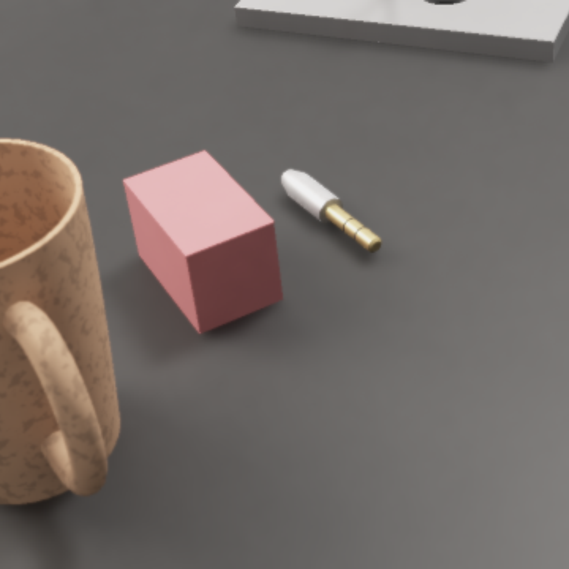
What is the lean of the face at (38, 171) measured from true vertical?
1 deg
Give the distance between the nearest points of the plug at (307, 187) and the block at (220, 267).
3.1 centimetres
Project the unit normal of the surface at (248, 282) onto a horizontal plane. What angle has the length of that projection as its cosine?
0 deg
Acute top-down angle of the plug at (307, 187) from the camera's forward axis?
29 deg
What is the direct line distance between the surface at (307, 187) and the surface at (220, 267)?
7.4 centimetres
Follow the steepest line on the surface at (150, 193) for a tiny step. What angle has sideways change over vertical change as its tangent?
90 deg
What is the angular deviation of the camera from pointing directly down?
51 deg
